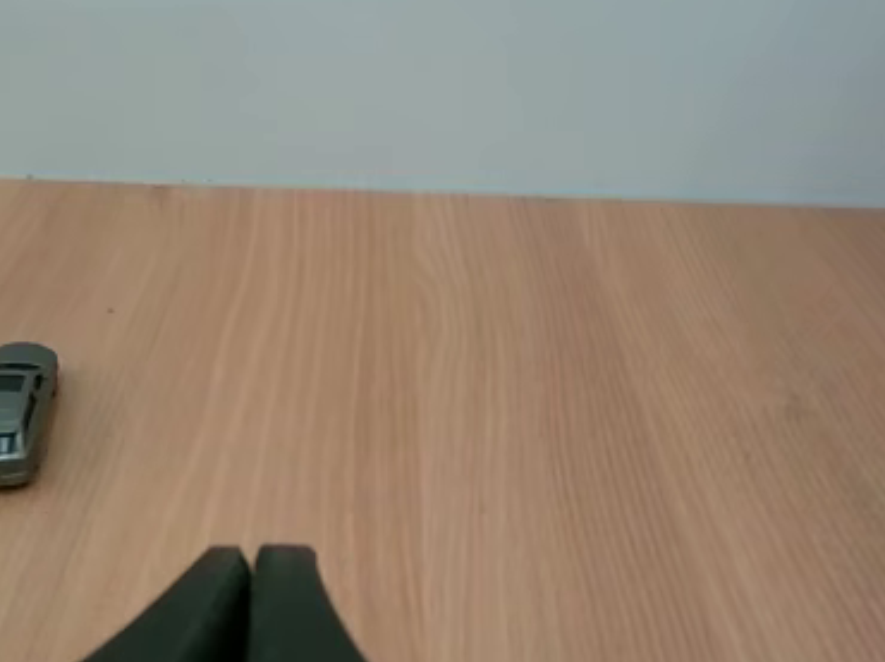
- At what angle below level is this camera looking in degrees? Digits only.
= 35
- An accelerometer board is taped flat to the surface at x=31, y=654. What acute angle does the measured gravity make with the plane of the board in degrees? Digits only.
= 90
